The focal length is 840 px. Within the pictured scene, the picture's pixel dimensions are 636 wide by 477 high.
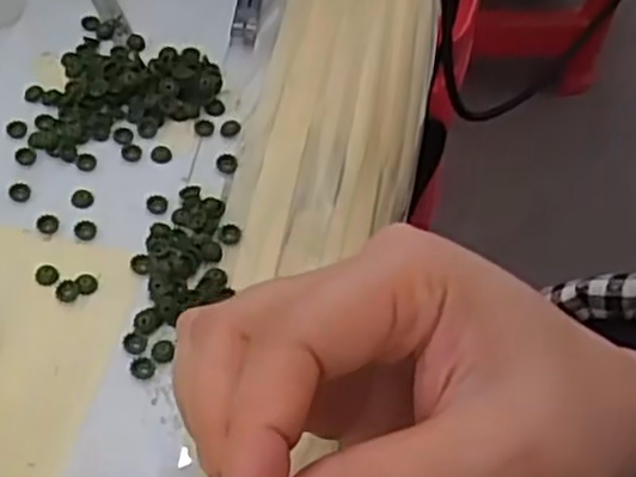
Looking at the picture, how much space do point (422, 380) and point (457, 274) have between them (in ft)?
0.08

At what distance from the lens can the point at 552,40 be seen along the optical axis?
153.3cm

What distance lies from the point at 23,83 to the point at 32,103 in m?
0.01

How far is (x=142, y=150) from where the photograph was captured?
330 millimetres

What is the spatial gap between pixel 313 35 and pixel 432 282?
0.21 meters

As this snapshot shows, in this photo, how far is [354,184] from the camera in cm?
33.7

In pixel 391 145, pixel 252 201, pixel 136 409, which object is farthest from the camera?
pixel 391 145

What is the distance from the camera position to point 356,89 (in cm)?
36.6

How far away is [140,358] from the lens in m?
0.27

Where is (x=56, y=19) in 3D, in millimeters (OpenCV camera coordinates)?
(-116, -97, 369)

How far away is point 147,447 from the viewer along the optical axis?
10.04 inches

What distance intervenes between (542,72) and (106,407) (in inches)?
59.31

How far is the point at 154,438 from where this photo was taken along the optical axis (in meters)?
0.26

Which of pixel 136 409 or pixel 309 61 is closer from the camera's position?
pixel 136 409

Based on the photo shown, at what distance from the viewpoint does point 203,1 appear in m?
0.39

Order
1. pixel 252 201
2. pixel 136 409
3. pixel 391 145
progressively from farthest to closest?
pixel 391 145
pixel 252 201
pixel 136 409

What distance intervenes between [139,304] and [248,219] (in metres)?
0.06

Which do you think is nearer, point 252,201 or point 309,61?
point 252,201

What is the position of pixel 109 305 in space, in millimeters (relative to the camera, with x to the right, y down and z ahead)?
(-72, 23, 282)

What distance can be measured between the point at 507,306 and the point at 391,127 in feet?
0.56

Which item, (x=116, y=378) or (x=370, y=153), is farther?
(x=370, y=153)

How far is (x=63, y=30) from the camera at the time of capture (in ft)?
1.20

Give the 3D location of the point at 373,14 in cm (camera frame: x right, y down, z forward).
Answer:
(2.2, -10.0, 40.5)
